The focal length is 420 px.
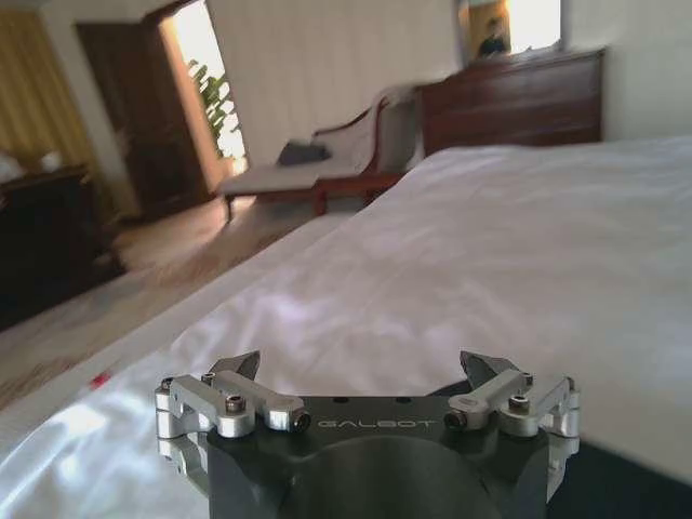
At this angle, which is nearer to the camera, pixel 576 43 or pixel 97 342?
pixel 97 342

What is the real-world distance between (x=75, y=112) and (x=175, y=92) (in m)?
1.016

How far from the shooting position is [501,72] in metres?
2.642

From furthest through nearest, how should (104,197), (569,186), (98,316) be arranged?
(104,197)
(98,316)
(569,186)

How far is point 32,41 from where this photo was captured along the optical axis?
384.4 centimetres

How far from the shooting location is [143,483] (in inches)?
14.85

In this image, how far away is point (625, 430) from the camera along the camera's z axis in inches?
13.83

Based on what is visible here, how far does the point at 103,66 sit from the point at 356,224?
4295mm

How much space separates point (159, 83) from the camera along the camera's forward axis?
4465 mm

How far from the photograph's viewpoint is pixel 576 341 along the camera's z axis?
0.448m

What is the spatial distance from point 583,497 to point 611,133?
3.250 m

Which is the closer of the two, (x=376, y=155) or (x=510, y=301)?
(x=510, y=301)

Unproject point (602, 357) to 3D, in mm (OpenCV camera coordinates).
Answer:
(263, 95, 421)

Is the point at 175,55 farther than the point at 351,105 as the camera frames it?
Yes

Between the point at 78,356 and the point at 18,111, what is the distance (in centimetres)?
307.0

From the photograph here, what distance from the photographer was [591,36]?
2714mm

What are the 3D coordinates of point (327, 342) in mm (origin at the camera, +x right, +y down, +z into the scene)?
(-18, 99, 532)

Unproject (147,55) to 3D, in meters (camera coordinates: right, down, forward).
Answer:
(-2.016, -2.163, 4.356)

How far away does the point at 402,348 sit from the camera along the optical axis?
0.494 metres

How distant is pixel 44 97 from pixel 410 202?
438.4 centimetres

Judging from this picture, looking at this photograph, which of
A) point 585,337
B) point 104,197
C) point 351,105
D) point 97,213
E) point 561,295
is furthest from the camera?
point 104,197

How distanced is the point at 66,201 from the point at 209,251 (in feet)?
3.300

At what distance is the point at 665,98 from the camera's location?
8.750 ft
